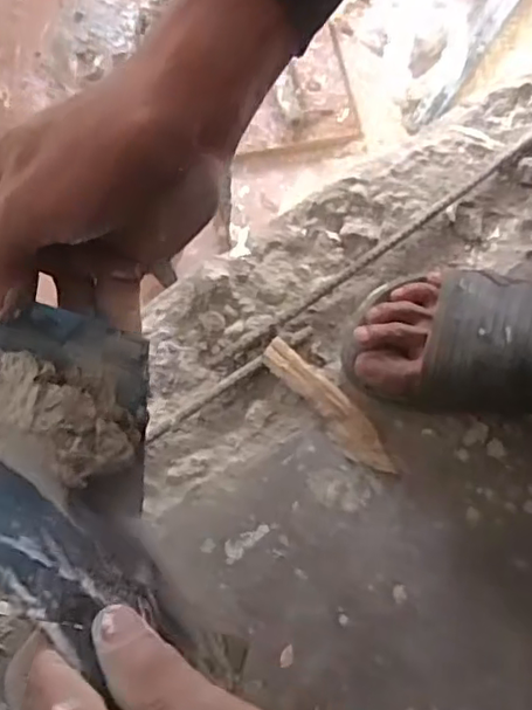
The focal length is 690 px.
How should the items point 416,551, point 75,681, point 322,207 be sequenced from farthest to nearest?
point 322,207, point 416,551, point 75,681

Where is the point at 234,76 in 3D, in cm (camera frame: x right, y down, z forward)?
(-1.3, -10.5, 26.5)

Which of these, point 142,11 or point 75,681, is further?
point 142,11

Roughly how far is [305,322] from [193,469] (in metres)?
0.167

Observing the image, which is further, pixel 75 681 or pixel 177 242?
pixel 177 242

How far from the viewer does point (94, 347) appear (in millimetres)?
284

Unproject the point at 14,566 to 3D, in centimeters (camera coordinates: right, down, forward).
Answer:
(-8.3, 7.0, 22.0)

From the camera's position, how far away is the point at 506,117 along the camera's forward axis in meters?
0.699

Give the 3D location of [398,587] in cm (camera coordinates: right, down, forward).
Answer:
(10.8, 19.2, 57.3)

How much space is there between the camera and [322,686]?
548 mm

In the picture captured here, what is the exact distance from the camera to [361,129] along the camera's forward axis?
968 millimetres

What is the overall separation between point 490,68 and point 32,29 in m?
0.654

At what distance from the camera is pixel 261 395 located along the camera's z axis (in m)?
0.611

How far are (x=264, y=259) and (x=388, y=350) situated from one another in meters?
0.144

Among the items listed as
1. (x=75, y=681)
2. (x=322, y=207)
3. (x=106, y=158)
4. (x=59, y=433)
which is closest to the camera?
(x=75, y=681)

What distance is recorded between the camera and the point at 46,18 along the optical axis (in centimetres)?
96.9

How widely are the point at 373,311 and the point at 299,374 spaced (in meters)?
0.081

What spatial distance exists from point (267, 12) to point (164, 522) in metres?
0.411

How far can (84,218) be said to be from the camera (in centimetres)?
25.4

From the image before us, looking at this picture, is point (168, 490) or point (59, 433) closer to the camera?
point (59, 433)

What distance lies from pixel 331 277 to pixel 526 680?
1.219 feet

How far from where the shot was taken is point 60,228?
25.3cm

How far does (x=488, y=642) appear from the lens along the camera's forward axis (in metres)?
0.572
